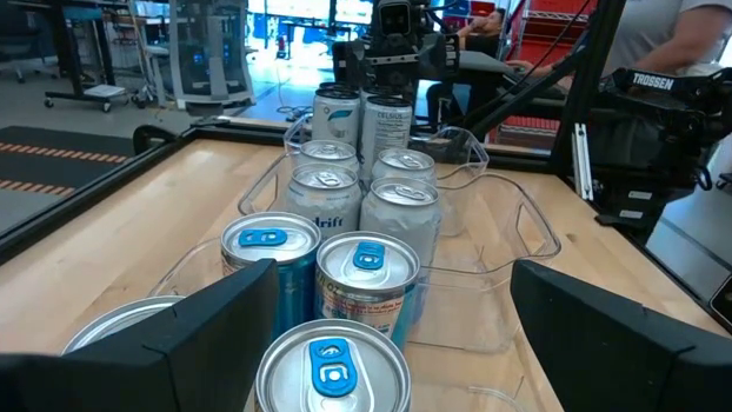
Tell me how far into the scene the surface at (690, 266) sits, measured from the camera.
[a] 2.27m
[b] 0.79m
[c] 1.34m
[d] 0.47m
a
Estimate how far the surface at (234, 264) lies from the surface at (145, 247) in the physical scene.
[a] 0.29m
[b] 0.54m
a
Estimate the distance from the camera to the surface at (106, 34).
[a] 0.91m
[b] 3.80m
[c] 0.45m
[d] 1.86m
b
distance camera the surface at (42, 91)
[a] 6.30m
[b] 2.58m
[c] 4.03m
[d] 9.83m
c
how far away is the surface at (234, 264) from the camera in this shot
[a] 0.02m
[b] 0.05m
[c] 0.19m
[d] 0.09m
c
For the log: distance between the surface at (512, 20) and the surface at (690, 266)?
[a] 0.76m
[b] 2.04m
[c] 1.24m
b
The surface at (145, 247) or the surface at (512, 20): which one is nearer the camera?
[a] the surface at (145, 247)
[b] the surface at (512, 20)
a
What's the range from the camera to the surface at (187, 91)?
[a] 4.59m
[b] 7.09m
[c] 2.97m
c
